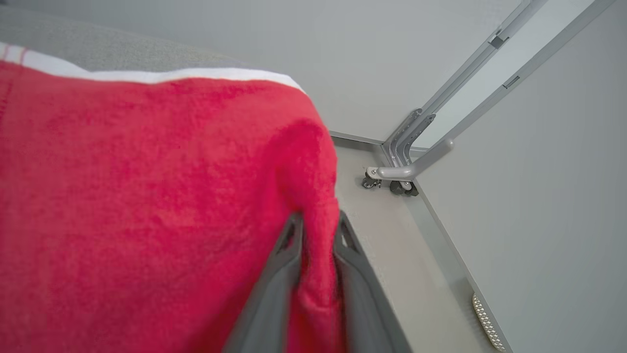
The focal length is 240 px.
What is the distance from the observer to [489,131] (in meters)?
0.60

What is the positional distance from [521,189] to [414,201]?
0.34 m

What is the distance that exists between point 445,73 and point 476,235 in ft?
1.52

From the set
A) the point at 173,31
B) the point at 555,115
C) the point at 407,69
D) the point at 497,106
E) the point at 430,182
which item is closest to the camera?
the point at 173,31

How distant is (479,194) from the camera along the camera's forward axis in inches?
24.02

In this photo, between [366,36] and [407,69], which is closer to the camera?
[366,36]

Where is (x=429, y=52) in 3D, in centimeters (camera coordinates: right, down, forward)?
(30.2, -36.9, 61.5)

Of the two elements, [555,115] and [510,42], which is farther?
[510,42]

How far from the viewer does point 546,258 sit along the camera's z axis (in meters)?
0.48

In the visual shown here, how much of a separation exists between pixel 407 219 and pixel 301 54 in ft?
1.89

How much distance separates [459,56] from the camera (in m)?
0.65

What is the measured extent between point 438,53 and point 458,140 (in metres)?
0.24

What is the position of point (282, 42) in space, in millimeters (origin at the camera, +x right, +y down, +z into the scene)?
(-64, -326, 512)

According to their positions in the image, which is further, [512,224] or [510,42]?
[510,42]

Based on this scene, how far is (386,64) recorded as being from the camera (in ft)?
2.03

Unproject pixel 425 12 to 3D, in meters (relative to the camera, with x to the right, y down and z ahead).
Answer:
(0.252, -0.408, 0.525)

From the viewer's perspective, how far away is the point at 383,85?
67.2 centimetres

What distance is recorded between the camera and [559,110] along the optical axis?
0.48 meters

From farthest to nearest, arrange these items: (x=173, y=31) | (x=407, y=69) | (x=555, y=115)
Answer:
(x=407, y=69)
(x=555, y=115)
(x=173, y=31)

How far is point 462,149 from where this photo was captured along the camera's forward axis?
0.66 m

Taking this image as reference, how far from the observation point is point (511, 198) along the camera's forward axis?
558mm

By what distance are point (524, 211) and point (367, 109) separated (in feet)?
1.57

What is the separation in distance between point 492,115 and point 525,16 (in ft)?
0.84
